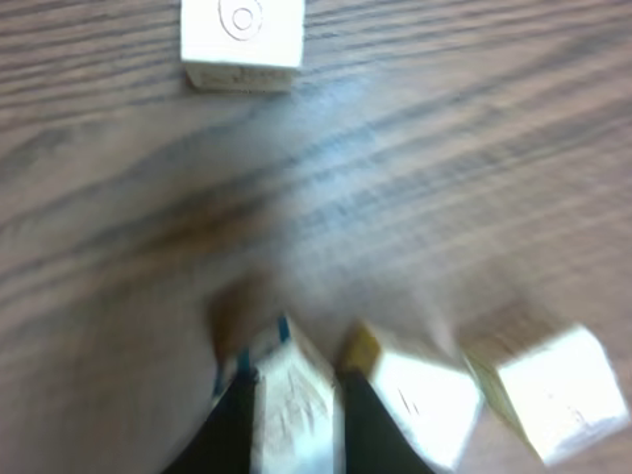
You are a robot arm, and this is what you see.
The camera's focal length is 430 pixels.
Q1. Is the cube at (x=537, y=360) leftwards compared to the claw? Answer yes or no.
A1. No

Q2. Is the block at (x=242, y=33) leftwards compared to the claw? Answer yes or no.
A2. Yes

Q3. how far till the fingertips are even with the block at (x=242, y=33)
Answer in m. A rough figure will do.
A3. Around 0.05m forward.

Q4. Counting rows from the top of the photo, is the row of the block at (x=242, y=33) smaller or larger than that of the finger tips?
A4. The row number is smaller for the block at (x=242, y=33).

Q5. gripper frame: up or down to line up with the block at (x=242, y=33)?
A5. Shift up.

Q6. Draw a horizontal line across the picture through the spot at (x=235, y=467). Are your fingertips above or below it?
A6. In the picture, the fingertips are above the spot at (x=235, y=467).

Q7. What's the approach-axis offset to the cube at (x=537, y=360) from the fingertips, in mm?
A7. Roughly 25mm.

